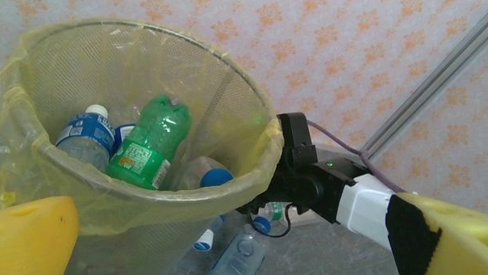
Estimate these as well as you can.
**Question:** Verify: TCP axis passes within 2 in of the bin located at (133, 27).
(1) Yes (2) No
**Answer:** 2

